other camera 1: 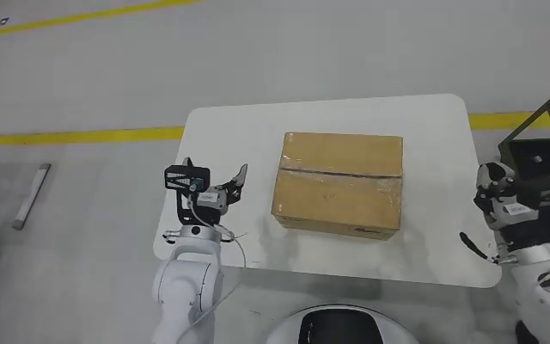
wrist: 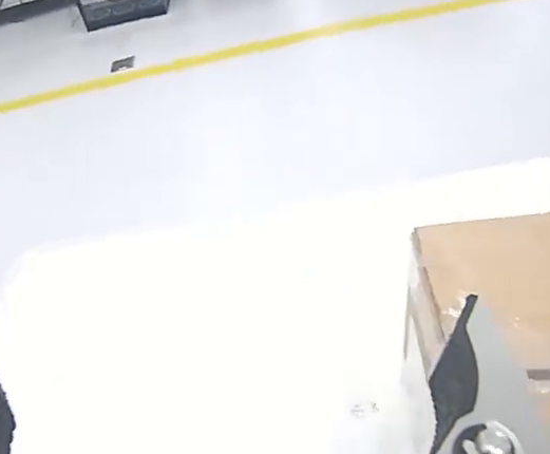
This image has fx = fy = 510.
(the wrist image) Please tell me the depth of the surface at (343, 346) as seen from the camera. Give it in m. 0.48
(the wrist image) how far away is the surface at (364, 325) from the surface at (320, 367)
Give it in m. 0.06
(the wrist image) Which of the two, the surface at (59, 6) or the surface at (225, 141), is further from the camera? surface at (59, 6)
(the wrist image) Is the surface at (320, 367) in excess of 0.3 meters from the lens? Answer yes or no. Yes.
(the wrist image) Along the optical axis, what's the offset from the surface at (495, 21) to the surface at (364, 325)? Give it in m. -1.66
